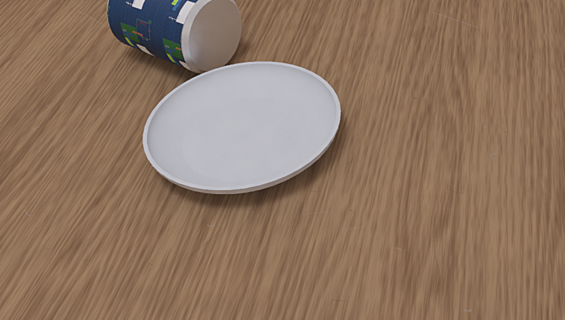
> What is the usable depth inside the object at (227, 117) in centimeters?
1.8 cm.
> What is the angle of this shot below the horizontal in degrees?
42 degrees.
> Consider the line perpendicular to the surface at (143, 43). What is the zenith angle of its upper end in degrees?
81 degrees.
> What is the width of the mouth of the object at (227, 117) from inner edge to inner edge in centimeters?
15.1 cm.
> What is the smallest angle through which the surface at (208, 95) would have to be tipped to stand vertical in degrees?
64 degrees.
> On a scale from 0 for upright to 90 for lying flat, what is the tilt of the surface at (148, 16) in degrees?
36 degrees.
